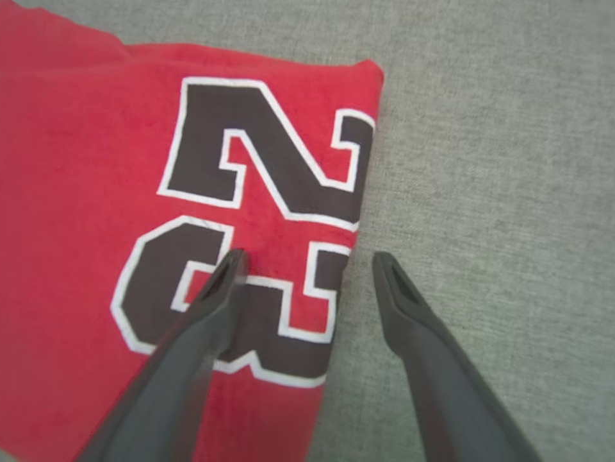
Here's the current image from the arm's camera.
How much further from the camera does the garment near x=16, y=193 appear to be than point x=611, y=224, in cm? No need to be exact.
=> From the camera, the garment near x=16, y=193 is more distant than point x=611, y=224 by 2 cm.
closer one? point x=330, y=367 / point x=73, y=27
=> Of point x=330, y=367 and point x=73, y=27, the one in front from the camera's view is point x=330, y=367.
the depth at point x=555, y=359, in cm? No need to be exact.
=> Relative to the camera, point x=555, y=359 sits at a depth of 10 cm.
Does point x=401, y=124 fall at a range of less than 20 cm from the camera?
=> Yes.
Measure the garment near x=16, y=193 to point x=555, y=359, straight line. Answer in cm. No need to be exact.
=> The distance separating the garment near x=16, y=193 and point x=555, y=359 is roughly 21 cm.
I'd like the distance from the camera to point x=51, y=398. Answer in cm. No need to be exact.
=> The camera depth at point x=51, y=398 is 11 cm.
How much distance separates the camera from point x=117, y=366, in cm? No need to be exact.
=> Looking through the camera, point x=117, y=366 is about 11 cm away.
